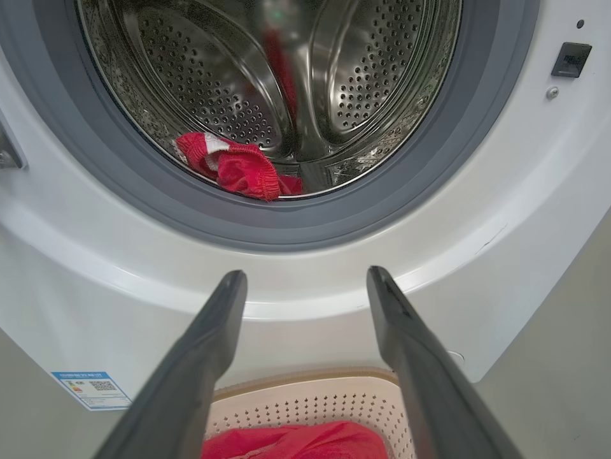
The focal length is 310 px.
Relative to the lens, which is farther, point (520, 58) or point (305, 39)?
point (305, 39)

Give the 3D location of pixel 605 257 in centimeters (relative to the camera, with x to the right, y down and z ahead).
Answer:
(71.9, 6.9, 70.2)

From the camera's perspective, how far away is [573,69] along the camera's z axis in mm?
199

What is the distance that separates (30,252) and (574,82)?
428 millimetres

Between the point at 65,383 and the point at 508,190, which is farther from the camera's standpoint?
the point at 65,383

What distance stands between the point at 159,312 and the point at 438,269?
0.888ft

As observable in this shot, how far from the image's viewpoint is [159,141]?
287 mm

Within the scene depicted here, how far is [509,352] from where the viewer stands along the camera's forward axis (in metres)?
0.518

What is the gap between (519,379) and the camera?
482mm

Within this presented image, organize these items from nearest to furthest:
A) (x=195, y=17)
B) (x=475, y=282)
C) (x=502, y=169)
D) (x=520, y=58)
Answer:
(x=520, y=58), (x=502, y=169), (x=475, y=282), (x=195, y=17)

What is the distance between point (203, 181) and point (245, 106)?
31.9 cm

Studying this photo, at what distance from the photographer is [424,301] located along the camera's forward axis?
1.053 feet

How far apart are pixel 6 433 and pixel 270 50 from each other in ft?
2.247

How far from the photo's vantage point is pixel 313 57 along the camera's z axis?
49.4 cm

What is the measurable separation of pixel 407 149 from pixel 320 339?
223mm

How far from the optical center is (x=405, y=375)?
71 mm

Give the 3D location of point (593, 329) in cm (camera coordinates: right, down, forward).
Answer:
(53.9, 18.8, 55.1)

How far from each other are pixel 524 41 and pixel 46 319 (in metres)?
0.453

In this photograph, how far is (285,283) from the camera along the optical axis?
1.033 feet

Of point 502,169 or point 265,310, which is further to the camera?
point 265,310

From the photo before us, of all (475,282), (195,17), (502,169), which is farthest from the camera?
(195,17)

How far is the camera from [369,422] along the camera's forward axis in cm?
41.2

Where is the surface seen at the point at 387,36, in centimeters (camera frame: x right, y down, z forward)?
(13.3, -31.2, 48.8)
